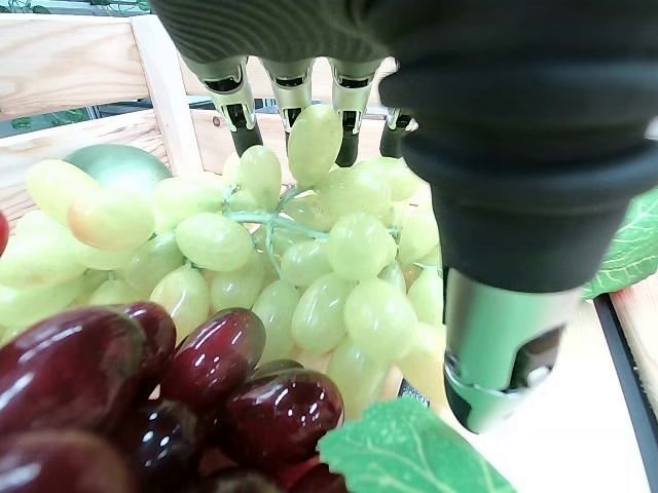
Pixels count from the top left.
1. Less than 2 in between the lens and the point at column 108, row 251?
No
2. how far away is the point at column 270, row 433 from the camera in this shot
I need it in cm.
8.0
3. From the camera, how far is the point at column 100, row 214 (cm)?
11.1
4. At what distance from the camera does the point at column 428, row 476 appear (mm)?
70
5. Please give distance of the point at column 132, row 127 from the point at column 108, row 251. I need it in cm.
28.1
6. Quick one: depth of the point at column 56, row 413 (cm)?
6.5
